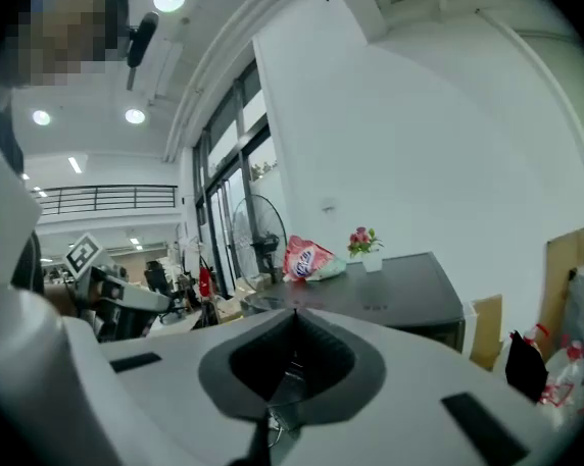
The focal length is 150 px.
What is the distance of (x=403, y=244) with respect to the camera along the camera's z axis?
0.775 m

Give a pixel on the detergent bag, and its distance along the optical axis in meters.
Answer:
(306, 259), 0.585 meters

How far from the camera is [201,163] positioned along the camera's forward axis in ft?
11.190

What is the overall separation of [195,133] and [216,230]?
2858 millimetres

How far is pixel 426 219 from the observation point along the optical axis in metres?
0.684

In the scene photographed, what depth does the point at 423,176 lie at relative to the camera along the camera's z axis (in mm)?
671

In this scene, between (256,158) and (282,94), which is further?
(256,158)

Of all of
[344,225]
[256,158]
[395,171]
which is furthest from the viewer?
[256,158]

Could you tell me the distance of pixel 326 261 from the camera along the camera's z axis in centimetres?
55.7

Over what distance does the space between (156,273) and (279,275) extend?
2403mm

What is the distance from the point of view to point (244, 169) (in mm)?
2184

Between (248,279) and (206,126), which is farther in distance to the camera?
(206,126)

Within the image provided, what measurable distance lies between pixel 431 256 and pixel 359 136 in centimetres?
85.3

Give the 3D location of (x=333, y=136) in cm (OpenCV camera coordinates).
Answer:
(29.6, -70.5, 99.1)

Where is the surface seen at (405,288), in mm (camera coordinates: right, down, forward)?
(252, 123, 284)

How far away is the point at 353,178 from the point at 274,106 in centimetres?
119.8

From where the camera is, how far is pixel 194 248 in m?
2.853

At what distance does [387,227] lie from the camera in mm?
833
